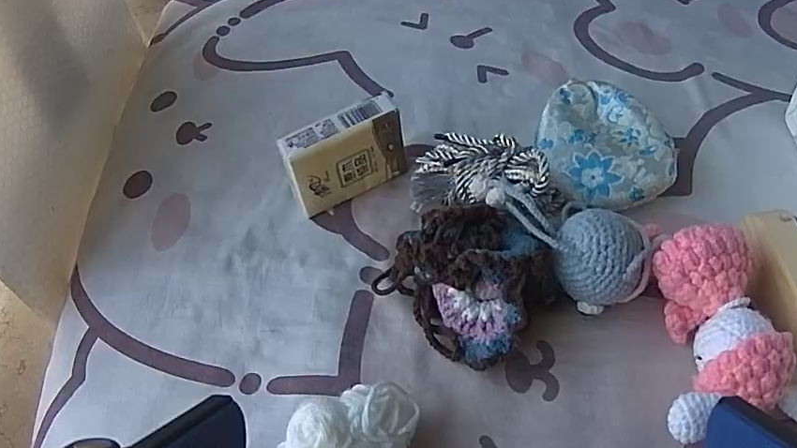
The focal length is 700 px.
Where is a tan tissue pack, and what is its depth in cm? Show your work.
Location: (341, 155)
Edge pixels: (293, 179), (401, 128)
Size in the image = √((401 - 293)² + (179 - 128)²) = 119 px
Physical size ≈ 7.4 cm
Distance = focal length × physical size / size in the image = 700 × 7.4 / 119 = 43.5 cm
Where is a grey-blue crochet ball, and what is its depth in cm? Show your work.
Location: (601, 253)
Edge pixels: (580, 211), (626, 302)
Size in the image = √((626 - 580)² + (302 - 211)²) = 102 px
Physical size ≈ 5.4 cm
Distance = focal length × physical size / size in the image = 700 × 5.4 / 102 = 37.1 cm
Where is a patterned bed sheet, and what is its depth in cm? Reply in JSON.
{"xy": [250, 268], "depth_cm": 40.7}
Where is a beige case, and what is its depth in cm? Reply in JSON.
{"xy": [794, 282], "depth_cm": 35.5}
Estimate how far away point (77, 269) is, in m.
0.43
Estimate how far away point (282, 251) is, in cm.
41.7
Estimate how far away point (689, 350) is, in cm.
37.4
